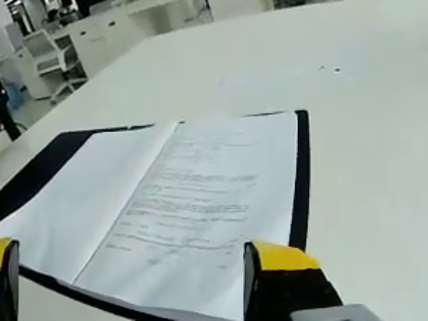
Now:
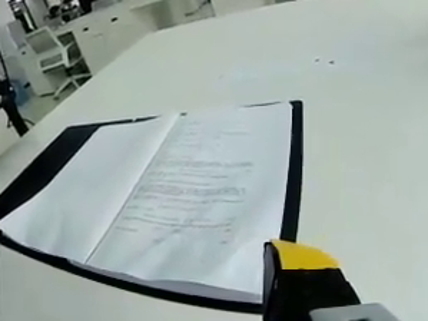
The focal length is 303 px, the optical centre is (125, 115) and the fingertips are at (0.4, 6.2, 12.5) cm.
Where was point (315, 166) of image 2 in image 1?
[323, 181]
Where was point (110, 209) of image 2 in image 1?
[102, 225]
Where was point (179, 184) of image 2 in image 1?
[176, 199]
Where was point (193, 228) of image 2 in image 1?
[191, 249]
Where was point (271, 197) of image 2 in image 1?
[276, 214]
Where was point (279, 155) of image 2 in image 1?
[284, 168]
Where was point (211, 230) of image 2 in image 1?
[210, 252]
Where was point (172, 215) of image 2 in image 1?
[168, 234]
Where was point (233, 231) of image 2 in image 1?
[234, 254]
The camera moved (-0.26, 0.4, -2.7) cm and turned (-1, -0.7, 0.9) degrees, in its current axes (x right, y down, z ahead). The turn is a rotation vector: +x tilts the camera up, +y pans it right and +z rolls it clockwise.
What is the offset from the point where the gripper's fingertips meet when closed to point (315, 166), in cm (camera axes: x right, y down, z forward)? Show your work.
Match in image 1: (323, 181)
Lens distortion: too large to triangulate
Depth ≈ 28.2 cm
Right of the camera ≈ 20.8 cm
Down from the camera ≈ 5.7 cm
Offset = (right, down, depth) − fingertips = (20.8, 5.7, 28.2) − (0.4, 6.2, 12.5) = (20.4, -0.5, 15.7) cm
Between the fingers? no
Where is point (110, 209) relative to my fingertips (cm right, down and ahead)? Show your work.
Match in image 1: (102, 225)
Lens distortion: too large to triangulate
Depth ≈ 35.9 cm
Right of the camera ≈ -1.8 cm
Down from the camera ≈ 11.6 cm
Offset = (right, down, depth) − fingertips = (-1.8, 11.6, 35.9) − (0.4, 6.2, 12.5) = (-2.2, 5.4, 23.4) cm
Between the fingers? no
